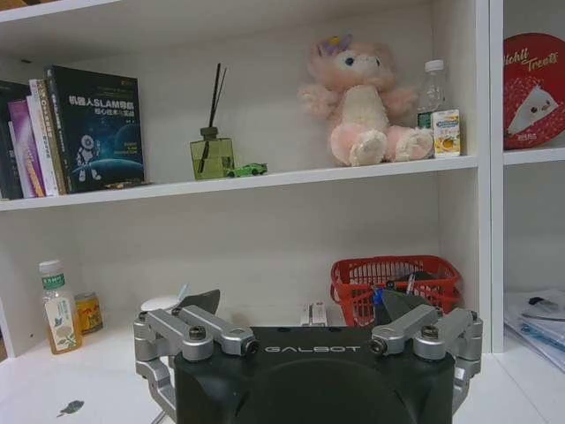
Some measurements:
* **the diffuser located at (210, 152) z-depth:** 12.4 inches
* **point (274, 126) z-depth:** 12.8 inches
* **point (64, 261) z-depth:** 14.2 inches
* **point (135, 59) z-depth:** 13.0 inches
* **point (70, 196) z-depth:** 10.4 inches
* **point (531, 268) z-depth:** 12.6 inches
